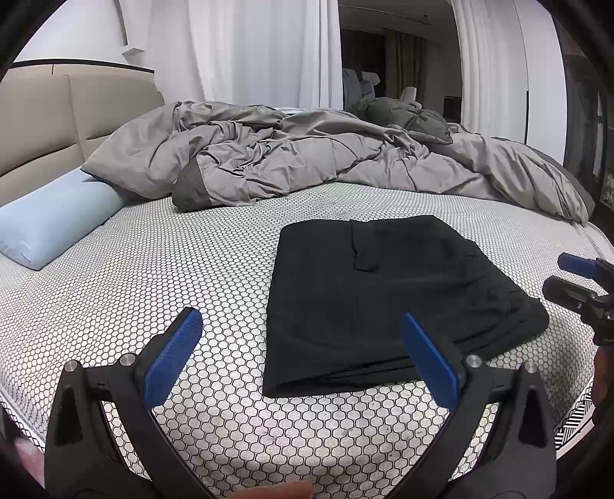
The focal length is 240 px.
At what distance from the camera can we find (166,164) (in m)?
0.708

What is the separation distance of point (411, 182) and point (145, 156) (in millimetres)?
969

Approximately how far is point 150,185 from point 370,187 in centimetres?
76.2

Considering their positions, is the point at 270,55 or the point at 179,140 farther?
the point at 270,55

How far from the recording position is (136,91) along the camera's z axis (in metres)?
1.171

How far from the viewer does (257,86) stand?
1548 millimetres

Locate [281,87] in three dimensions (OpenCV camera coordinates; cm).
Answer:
(-14.7, -125.9, 153.9)

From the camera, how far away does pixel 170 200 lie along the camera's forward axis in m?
0.701

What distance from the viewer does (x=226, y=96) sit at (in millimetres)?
1583

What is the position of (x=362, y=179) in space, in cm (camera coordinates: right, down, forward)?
(21.9, -24.4, 79.5)

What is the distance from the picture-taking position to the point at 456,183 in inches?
27.99

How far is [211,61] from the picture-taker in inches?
52.49

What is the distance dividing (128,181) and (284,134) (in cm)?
62.8

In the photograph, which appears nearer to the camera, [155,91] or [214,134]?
[214,134]

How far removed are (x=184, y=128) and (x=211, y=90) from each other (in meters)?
1.115

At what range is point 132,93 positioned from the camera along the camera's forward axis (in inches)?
44.46

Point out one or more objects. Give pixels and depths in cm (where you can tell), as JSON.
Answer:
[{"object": "light blue bolster pillow", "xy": [50, 223]}, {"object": "honeycomb-patterned mattress", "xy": [173, 276]}, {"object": "crumpled grey duvet", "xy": [326, 161], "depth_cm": 78.5}]
